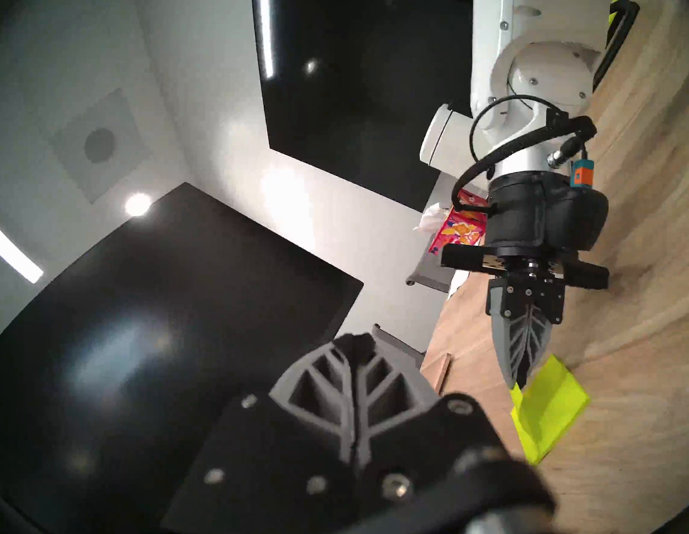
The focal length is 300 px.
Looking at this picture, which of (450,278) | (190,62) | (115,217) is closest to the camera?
(450,278)

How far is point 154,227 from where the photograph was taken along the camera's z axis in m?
0.43

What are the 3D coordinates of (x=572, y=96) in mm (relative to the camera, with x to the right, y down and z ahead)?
(178, -134, 192)

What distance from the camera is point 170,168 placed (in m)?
2.33

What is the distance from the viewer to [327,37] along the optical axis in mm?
1030

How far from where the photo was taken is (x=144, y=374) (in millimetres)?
308

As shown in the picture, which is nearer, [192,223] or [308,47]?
[192,223]

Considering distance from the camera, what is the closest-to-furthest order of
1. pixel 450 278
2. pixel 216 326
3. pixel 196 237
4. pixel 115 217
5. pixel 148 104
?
pixel 216 326
pixel 196 237
pixel 450 278
pixel 148 104
pixel 115 217

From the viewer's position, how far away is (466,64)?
90.3 cm

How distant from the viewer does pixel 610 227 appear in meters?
0.25

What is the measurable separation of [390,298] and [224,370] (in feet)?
7.36

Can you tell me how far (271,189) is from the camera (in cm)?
218.9

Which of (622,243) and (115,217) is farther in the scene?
(115,217)

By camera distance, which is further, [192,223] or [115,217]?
[115,217]

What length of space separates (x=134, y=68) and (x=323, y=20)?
4.838ft

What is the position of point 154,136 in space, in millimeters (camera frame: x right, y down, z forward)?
(-1442, -987, 2052)

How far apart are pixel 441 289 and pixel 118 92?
7.378 feet

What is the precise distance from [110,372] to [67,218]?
85.23 inches

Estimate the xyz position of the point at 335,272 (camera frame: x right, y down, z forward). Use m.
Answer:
(-0.015, 0.008, 0.464)

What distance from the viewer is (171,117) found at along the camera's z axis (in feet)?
6.84

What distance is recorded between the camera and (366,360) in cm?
9.8

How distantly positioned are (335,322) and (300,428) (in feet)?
1.13

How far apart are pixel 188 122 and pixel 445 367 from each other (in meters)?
2.37
